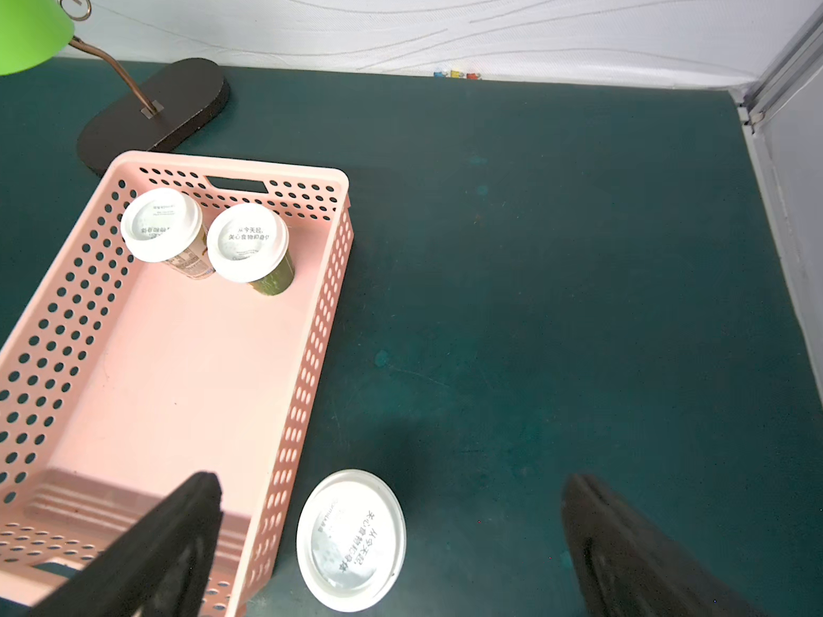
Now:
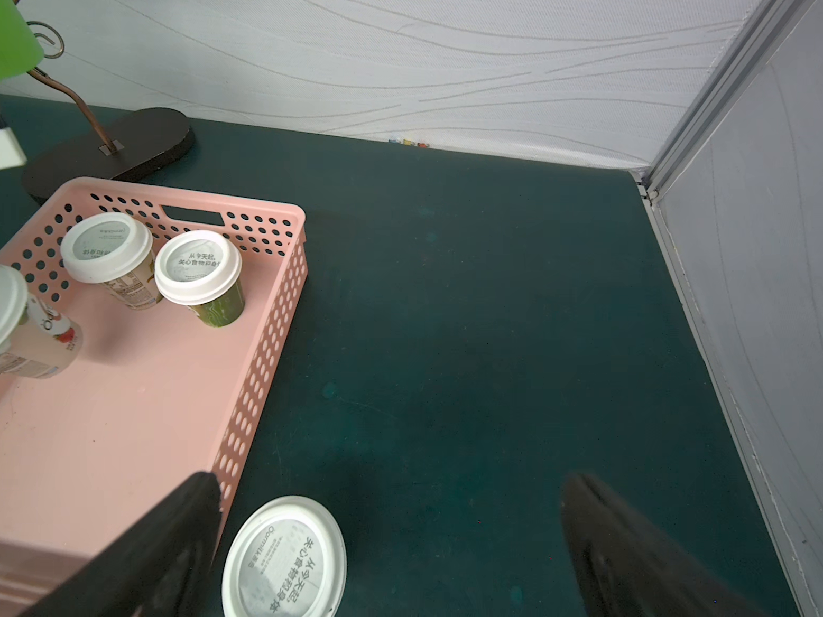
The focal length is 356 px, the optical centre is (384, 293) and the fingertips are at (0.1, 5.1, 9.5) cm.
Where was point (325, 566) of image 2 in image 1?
[387, 536]
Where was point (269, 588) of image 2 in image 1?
[338, 551]
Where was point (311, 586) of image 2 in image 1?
[374, 553]
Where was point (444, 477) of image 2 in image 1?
[497, 445]
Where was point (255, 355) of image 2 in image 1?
[309, 332]
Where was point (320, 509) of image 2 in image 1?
[378, 483]
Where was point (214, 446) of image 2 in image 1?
[281, 419]
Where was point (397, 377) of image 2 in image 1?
[449, 345]
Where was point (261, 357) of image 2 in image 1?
[315, 332]
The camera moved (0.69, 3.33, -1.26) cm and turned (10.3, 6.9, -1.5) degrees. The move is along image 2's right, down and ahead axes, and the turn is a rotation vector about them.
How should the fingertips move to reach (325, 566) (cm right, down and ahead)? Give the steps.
Match in image 1: (387, 536)
Lens distortion: small
Without the rotation = (387, 536) rotated by (-10.3, -6.9, 1.5) degrees = (332, 646)
Shift in y = 646 - 566 = 80 px
Pixels from centre = 646 - 293 = 353 px
Depth = (focal length * move down - pixels from centre * move ahead) / shift = (356 * 3.33 - 353 * (-1.26)) / 80 = (1185.48 - (-444.78)) / 80 = 1630.26 / 80 = 20.4 cm
Right of the camera: about -3.4 cm
Down from the camera: about 14.6 cm
From the fingertips = (right, down, depth) - fingertips = (-3.4, 14.6, 20.4) - (0.1, 5.1, 9.5) = (-3.5, 9.5, 10.9) cm
Would closing now pinch that exact spot? no
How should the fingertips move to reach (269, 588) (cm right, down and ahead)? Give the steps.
Match in image 1: (338, 551)
Lens distortion: small
Without the rotation = (338, 551) rotated by (-10.3, -6.9, 1.5) degrees = (272, 672)
Shift in y = 672 - 588 = 84 px
Pixels from centre = 672 - 293 = 379 px
Depth = (focal length * move down - pixels from centre * move ahead) / shift = (356 * 3.33 - 379 * (-1.26)) / 84 = (1185.48 - (-477.54)) / 84 = 1663.02 / 84 = 19.8 cm
Right of the camera: about -6.4 cm
Down from the camera: about 15.3 cm
From the fingertips = (right, down, depth) - fingertips = (-6.4, 15.3, 19.8) - (0.1, 5.1, 9.5) = (-6.5, 10.2, 10.3) cm
Would closing now pinch that exact spot? no
